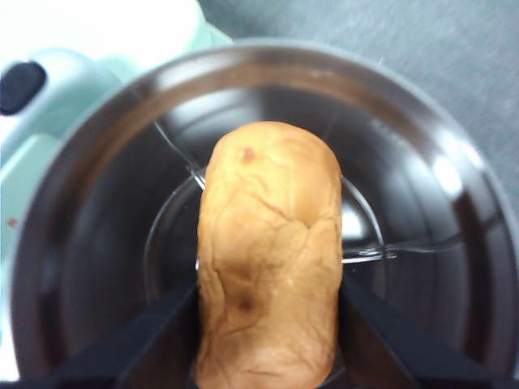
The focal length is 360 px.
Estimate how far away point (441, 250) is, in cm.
13.1
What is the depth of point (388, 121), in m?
0.129
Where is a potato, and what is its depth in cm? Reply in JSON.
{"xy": [268, 259], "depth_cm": 10.2}
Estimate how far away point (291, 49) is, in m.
0.125
